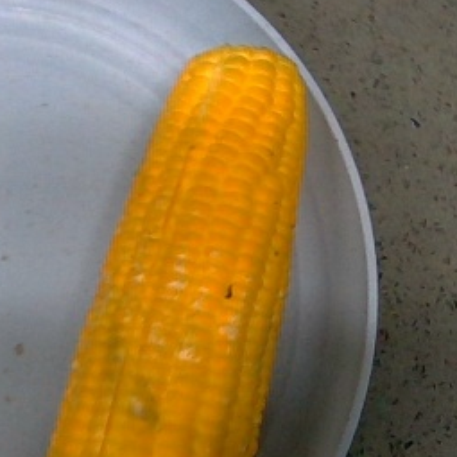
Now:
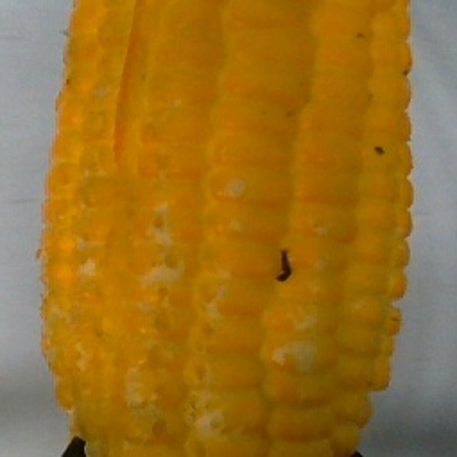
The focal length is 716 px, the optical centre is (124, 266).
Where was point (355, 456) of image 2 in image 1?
on the gripper
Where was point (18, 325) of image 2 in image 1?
out of view
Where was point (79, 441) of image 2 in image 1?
on the gripper
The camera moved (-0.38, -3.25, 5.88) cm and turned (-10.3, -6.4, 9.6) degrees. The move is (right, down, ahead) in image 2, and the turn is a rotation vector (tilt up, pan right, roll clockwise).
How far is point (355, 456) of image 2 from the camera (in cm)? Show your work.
Same point in image 1: it moves with the camera, so can't triangulate
Depth by eye: about 8.6 cm
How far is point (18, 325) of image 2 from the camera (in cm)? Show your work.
Same point in image 1: out of view, so can't triangulate
Depth by eye: about 14.8 cm
